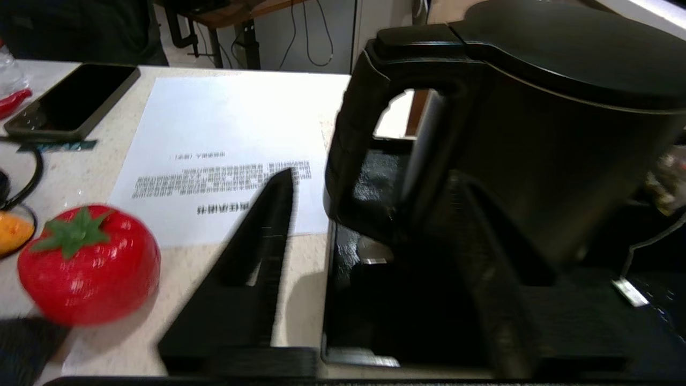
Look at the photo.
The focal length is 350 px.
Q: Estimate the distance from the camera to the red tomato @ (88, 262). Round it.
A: 8 inches.
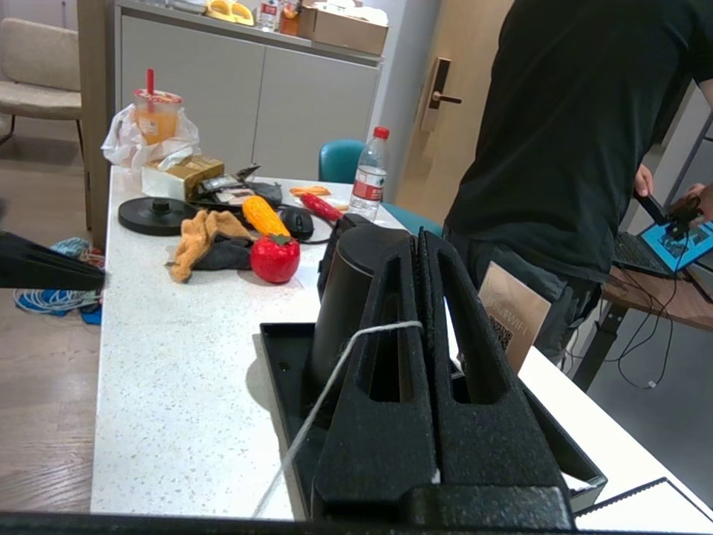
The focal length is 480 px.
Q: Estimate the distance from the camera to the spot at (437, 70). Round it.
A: 91 inches.
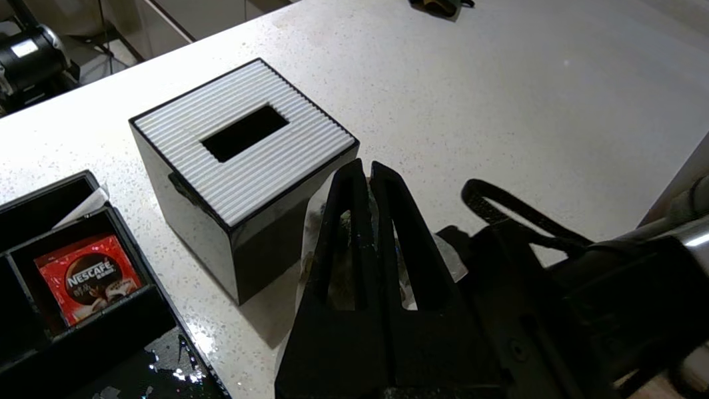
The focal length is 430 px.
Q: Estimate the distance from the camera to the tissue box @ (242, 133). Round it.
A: 14 inches.
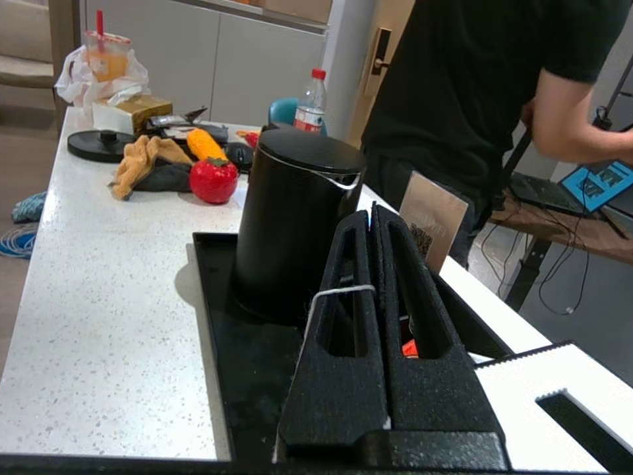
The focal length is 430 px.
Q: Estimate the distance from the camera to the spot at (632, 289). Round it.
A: 47 inches.
